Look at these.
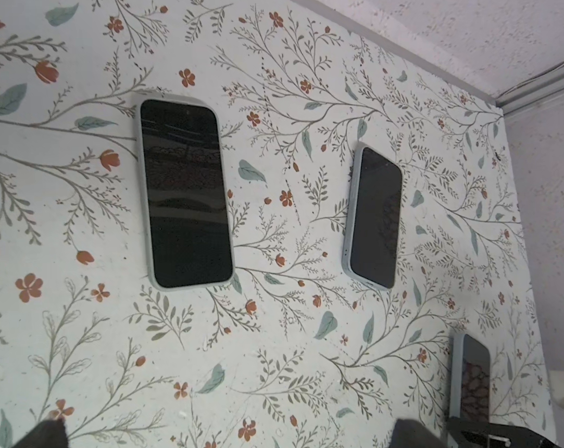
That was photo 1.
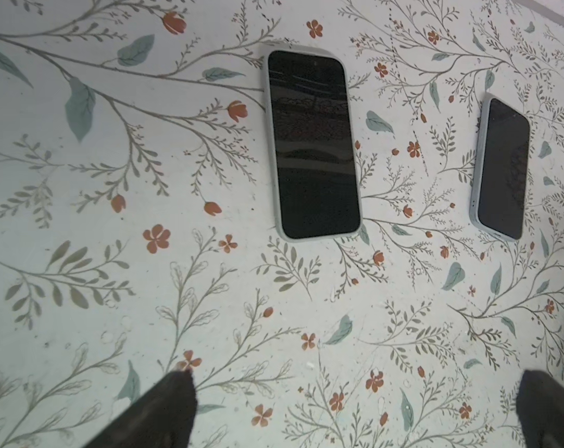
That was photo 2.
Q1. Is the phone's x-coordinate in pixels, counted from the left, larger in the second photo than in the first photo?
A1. yes

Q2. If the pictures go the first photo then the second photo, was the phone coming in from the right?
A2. no

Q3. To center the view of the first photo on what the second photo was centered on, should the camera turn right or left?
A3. left

